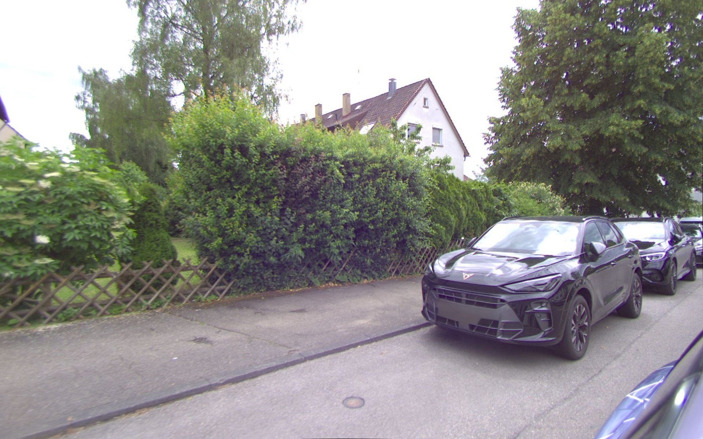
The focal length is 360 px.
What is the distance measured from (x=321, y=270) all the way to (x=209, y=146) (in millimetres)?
3148

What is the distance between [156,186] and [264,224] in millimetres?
1903

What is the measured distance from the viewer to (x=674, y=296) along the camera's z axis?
7217 millimetres

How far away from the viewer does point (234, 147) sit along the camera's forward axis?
587 centimetres

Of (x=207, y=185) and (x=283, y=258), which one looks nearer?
(x=207, y=185)

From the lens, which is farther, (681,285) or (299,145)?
(681,285)

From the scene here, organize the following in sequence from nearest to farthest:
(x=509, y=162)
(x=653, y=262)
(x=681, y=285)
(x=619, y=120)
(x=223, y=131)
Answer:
(x=223, y=131) → (x=653, y=262) → (x=681, y=285) → (x=619, y=120) → (x=509, y=162)

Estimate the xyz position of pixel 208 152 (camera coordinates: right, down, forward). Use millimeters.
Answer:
(-2191, -959, 5757)

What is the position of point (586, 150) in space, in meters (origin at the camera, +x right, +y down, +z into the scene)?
(12.29, -3.20, 18.66)

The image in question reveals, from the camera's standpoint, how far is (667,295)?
7.34 m

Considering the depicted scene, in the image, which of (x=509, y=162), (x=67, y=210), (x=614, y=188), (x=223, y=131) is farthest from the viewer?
(x=509, y=162)

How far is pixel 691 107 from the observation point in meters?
15.5

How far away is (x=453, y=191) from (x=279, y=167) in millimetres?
5888

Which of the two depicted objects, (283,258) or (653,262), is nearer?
(283,258)

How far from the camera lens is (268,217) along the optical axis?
20.2 feet

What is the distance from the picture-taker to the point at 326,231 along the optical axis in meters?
7.04

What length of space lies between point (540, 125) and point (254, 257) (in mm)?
17946

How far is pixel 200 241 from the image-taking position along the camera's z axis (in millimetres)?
6308

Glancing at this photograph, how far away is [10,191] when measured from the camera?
4.49 m

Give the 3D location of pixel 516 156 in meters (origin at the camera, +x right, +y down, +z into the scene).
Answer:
(9.16, -3.06, 19.62)

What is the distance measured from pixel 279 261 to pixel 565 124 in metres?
16.8

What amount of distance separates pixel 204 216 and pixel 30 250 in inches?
89.6

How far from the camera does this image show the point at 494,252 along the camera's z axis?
5.14 m
